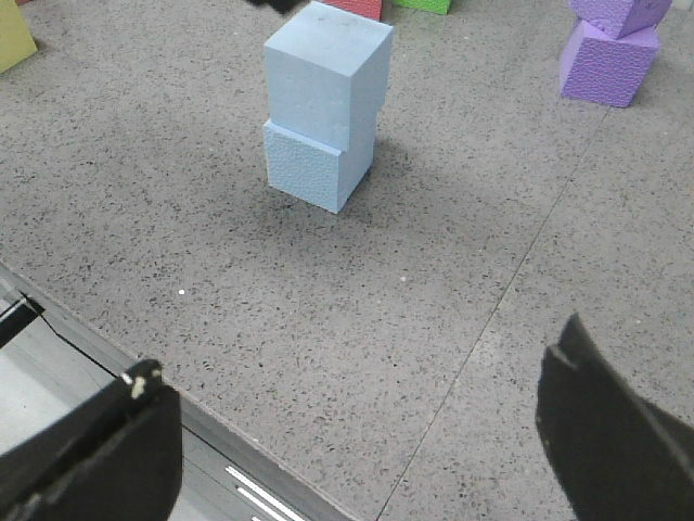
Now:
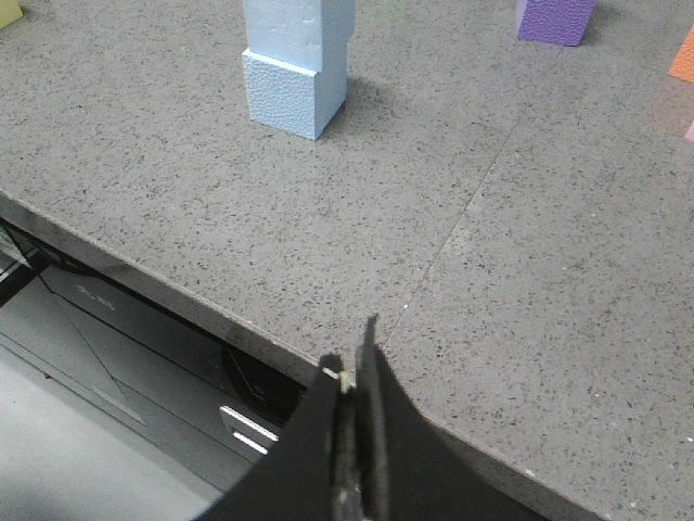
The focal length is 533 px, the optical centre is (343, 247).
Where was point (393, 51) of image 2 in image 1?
[424, 107]
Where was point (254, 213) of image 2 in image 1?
[267, 301]
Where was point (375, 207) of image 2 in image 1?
[398, 300]
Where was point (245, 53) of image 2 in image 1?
[267, 124]
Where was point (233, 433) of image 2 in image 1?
[238, 487]
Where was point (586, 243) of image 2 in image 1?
[629, 358]
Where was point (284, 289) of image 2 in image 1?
[295, 399]
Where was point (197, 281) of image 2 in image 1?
[202, 385]
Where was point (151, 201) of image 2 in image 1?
[158, 282]
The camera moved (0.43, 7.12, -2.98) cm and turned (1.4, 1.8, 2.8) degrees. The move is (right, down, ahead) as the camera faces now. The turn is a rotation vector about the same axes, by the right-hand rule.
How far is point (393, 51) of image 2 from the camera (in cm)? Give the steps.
In image 1: (424, 107)
Lens distortion: small
Without the rotation = (424, 107) rotated by (-1.4, -1.8, -2.8) degrees = (400, 118)
Parallax in y = 118 - 51 = 67 px
Pixels from centre = 118 - 247 = -129 px
Depth = (focal length * move down - pixels from centre * move ahead) / parallax = (533 * 7.12 - (-129) * (-2.98)) / 67 = (3794.96 - 384.42) / 67 = 3410.54 / 67 = 50.9 cm
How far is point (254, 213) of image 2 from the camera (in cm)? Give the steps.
In image 1: (267, 301)
Lens distortion: small
Without the rotation = (267, 301) rotated by (-1.4, -1.8, -2.8) degrees = (253, 319)
Parallax in y = 319 - 213 = 106 px
Pixels from centre = 319 - 247 = 72 px
Depth = (focal length * move down - pixels from centre * move ahead) / parallax = (533 * 7.12 - 72 * (-2.98)) / 106 = (3794.96 - (-214.56)) / 106 = 4009.52 / 106 = 37.8 cm
